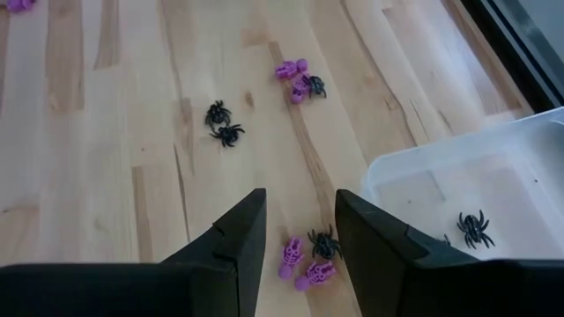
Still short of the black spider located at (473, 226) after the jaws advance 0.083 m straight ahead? yes
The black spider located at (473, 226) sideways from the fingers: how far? It's 156 mm right.
